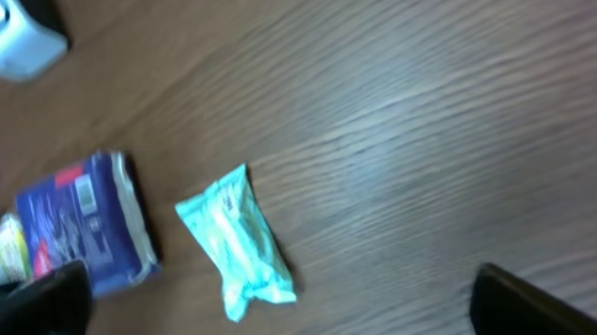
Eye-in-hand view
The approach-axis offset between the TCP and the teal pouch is 0.241 metres.
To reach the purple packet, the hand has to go left.
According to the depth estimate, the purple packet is 0.394 metres from the camera.
